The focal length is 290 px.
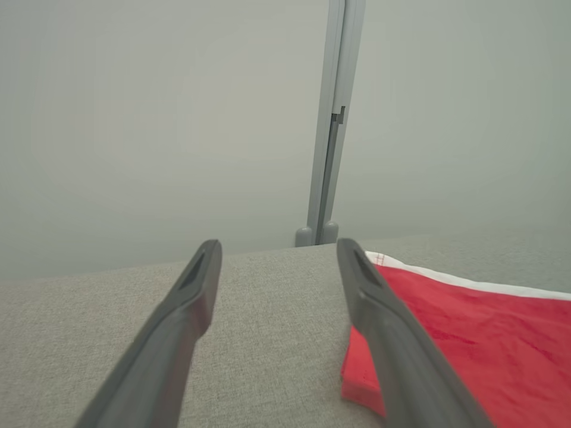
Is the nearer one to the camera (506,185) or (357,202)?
(357,202)

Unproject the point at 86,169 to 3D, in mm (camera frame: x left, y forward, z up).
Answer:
(340, 498, 76)

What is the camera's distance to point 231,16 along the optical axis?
0.47 metres

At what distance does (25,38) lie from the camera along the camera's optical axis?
0.40 m

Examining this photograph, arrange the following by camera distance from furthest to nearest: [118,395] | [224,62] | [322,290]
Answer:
[224,62], [322,290], [118,395]

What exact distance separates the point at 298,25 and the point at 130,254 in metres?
0.53

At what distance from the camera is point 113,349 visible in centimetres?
21.0

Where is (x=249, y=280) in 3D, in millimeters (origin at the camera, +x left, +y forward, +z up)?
(37, 301, -69)

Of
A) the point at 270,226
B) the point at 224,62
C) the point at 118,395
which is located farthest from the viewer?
the point at 270,226

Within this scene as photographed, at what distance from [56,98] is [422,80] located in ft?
2.19

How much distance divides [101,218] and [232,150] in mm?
275

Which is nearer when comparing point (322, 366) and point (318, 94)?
point (322, 366)

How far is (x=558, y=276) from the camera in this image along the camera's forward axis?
0.33 m

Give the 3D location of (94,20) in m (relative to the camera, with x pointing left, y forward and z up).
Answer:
(0.274, 0.419, 0.279)

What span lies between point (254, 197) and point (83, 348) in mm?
434

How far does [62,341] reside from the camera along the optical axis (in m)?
0.22

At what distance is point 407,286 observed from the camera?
246 millimetres

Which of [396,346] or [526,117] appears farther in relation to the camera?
[526,117]

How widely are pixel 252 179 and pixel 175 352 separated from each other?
54.4 cm

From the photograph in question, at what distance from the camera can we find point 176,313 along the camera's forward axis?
7.0cm

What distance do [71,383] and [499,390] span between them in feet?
0.92

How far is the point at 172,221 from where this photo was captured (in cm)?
58.3

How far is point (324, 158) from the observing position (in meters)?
0.63
